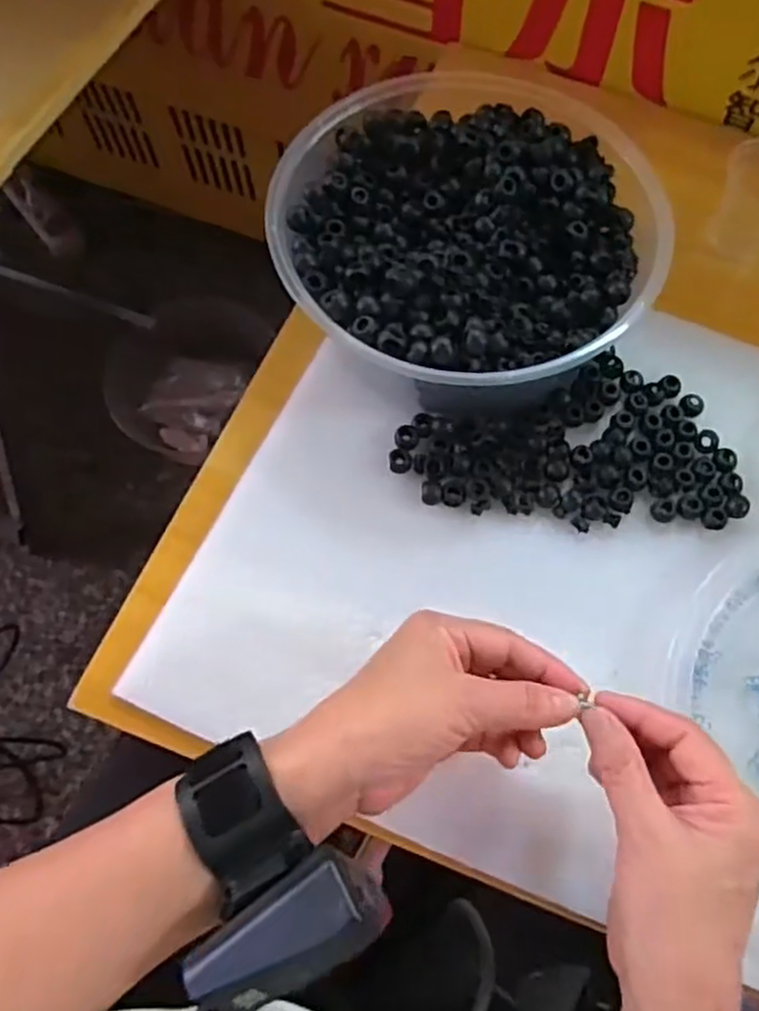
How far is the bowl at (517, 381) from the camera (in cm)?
49.4
